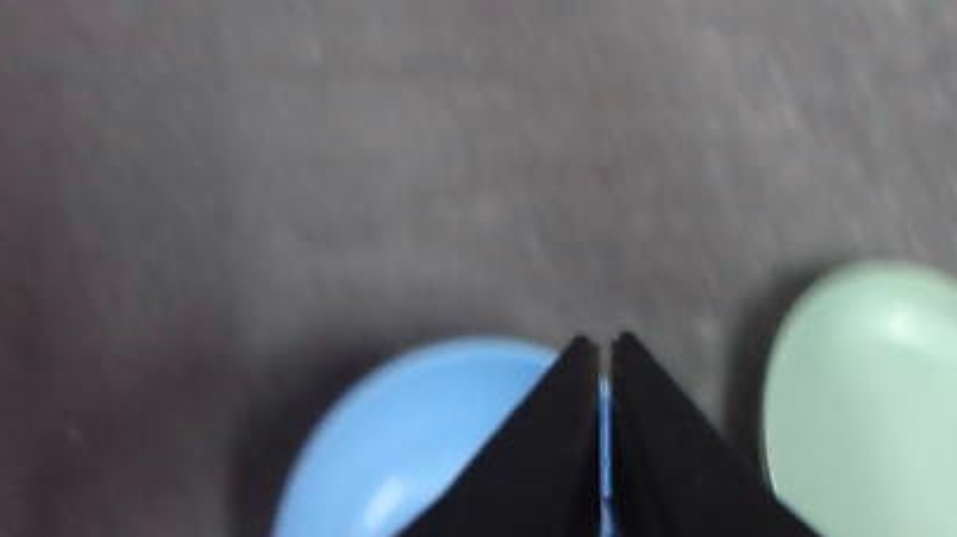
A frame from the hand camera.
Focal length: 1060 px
Where would you grab the plate near <946, 460>, its left or right side, to pull it out toward the nearest side edge of the image?
(A) right
(B) left
=> A
Where would you grab the plate near <946, 460>, its left or right side, to pull it out toward the nearest side edge of the image?
(A) right
(B) left
=> A
